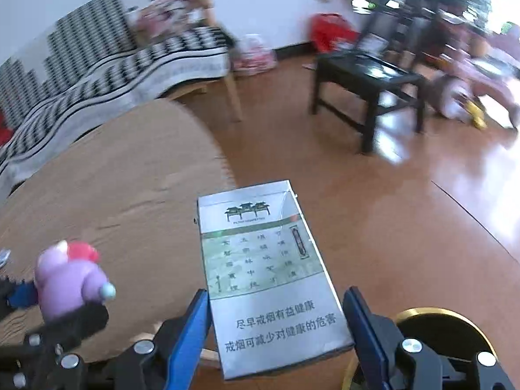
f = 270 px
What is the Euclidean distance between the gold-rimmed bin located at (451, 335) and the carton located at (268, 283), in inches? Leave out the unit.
15
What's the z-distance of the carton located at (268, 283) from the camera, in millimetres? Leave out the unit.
114
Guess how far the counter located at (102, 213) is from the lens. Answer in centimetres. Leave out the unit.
28
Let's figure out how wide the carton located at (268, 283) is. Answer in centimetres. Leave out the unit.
5
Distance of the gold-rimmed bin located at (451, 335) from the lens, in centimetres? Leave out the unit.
34
